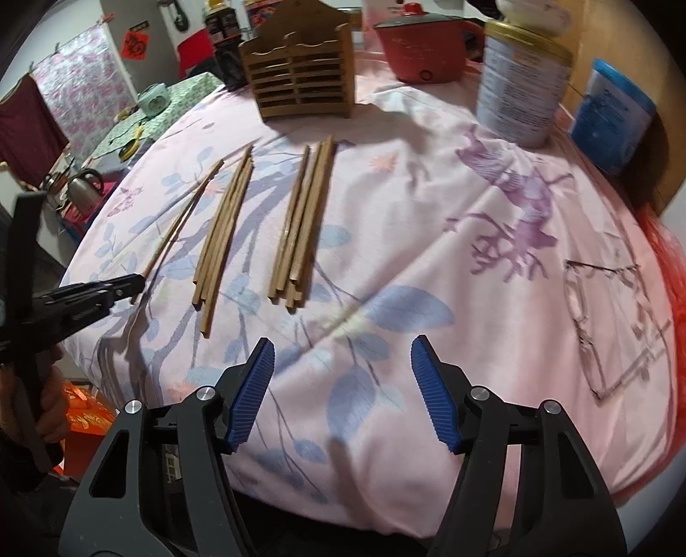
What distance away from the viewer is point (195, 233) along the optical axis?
0.801 feet

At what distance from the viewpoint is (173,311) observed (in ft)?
0.656

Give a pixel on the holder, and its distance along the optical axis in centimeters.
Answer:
[299, 72], 26.9 centimeters

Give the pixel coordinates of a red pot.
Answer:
[422, 46]

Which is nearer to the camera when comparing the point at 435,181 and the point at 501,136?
the point at 435,181

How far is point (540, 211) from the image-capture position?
21.0cm

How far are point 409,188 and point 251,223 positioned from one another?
0.157 meters

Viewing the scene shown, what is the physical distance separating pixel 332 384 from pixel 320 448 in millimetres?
44

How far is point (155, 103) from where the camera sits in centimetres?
108.0

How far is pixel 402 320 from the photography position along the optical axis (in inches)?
7.07

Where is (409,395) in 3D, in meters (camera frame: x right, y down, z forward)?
(0.042, 0.078, 0.153)

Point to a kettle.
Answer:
(86, 188)

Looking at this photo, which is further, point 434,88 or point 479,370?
point 434,88

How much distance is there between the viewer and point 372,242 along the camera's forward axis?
0.709ft

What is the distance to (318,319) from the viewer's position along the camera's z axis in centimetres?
18.7

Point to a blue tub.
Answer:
(613, 115)

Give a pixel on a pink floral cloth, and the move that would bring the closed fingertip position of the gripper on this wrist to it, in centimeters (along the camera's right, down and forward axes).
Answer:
(428, 256), offset (6.7, -5.0, 7.5)

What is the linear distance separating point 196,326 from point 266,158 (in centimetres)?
21.4

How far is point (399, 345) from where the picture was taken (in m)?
0.171

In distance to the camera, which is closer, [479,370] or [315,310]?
[479,370]

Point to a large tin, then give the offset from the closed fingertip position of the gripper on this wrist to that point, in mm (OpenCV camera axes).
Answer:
[522, 86], offset (223, -272, 80)

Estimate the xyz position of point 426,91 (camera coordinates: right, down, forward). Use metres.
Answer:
(0.142, -0.312, 0.358)

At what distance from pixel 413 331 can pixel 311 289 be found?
8.2 cm
